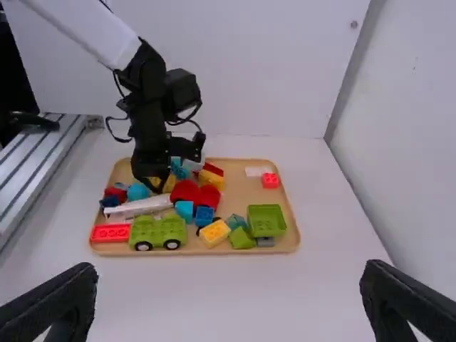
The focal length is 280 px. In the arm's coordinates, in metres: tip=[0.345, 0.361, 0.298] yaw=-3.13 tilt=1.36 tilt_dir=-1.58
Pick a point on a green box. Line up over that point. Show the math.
Green box: pixel (266, 221)
Going straight down, the gripper lands: below the picture
Offset right in the picture ≈ 0.100 m
Offset up in the picture ≈ 0.309 m
Picture right, in the arm's axes = (cos(yaw), sin(yaw)) = (cos(-3.13), sin(-3.13)) = (-1.000, -0.012)
Picture up, in the arm's axes = (-sin(yaw), cos(yaw)) = (0.012, -1.000)
Move = offset right × picture right + offset up × picture up = 0.100 × (-1.000, -0.012) + 0.309 × (0.012, -1.000) = (-0.096, -0.310) m
New position = tip + move = (0.345, 0.361) + (-0.096, -0.310) = (0.249, 0.051) m
Length of the move = √((-0.096)² + (-0.310)²) = 0.325 m
Already lined up (within 0.02 m)? 0.325 ≥ 0.02, so no
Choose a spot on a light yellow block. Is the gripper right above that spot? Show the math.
Light yellow block: pixel (214, 233)
Going straight down, the gripper lands: below the picture
Offset right in the picture ≈ 0.003 m
Offset up in the picture ≈ 0.274 m
Picture right, in the arm's axes = (cos(yaw), sin(yaw)) = (cos(-3.13), sin(-3.13)) = (-1.000, -0.012)
Picture up, in the arm's axes = (-sin(yaw), cos(yaw)) = (0.012, -1.000)
Move = offset right × picture right + offset up × picture up = 0.003 × (-1.000, -0.012) + 0.274 × (0.012, -1.000) = (0.000, -0.274) m
New position = tip + move = (0.345, 0.361) + (0.000, -0.274) = (0.345, 0.087) m
Length of the move = √(0.000² + (-0.274)²) = 0.274 m
Lined up (within 0.02 m)? 0.274 ≥ 0.02, so no
